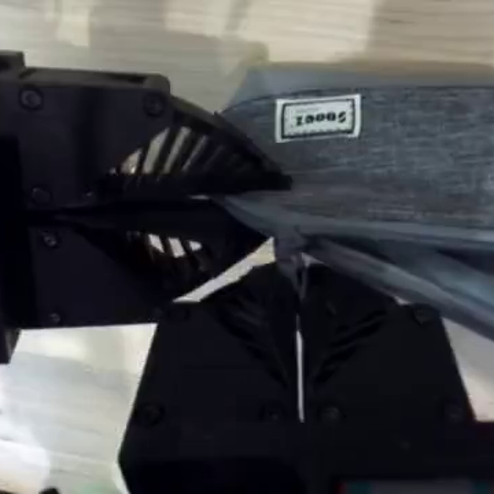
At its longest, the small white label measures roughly four centimetres.
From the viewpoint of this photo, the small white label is twenty-two centimetres away.
